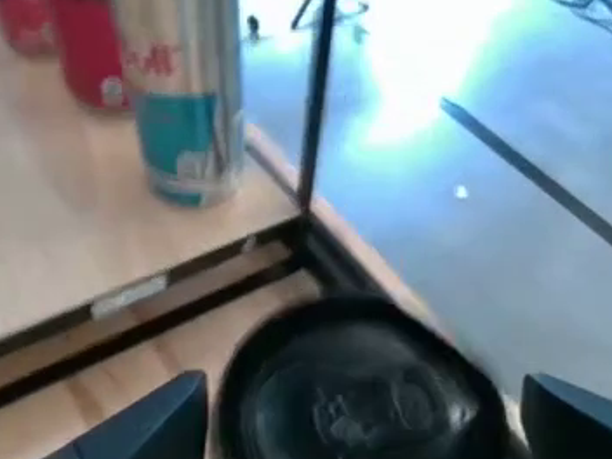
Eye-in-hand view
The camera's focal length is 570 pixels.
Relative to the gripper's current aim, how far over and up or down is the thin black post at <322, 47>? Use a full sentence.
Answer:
For a straight-on approach to the thin black post at <322, 47>, shift the end effector 1.3 centimeters left and 7.1 centimeters up.
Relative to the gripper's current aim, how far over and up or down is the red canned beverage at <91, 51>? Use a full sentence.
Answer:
For a straight-on approach to the red canned beverage at <91, 51>, shift the end effector 13.4 centimeters left and 7.4 centimeters up.
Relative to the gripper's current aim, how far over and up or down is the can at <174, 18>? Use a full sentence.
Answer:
For a straight-on approach to the can at <174, 18>, shift the end effector 6.8 centimeters left and 8.1 centimeters up.
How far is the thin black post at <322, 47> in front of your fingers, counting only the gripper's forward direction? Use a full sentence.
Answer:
Counting only the direction the gripper points, the thin black post at <322, 47> is ahead of the jaw tips by 14.9 centimeters.
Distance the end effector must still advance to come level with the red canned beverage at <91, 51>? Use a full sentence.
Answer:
For the fingertips to be even with the red canned beverage at <91, 51>, the arm must advance 22.3 centimeters.
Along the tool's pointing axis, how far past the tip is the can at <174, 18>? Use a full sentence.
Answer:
Counting only the direction the gripper points, the can at <174, 18> is ahead of the jaw tips by 14.0 centimeters.
